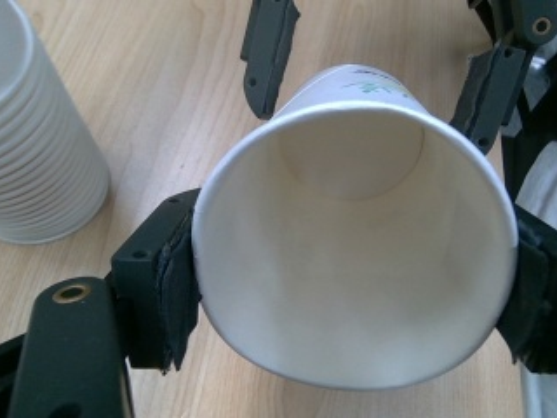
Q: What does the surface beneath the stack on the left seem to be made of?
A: Light-coloured wood or wood laminate
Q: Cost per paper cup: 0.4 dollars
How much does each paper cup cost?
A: 0.4 dollars
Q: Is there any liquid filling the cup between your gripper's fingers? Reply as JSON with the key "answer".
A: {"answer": "no"}
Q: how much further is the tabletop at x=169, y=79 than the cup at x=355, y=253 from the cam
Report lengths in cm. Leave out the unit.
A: 15.1
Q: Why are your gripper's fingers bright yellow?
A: The gripper's fingers aren't bright yellow; they're black or very dark grey.
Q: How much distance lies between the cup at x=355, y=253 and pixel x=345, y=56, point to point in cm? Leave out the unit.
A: 22.5
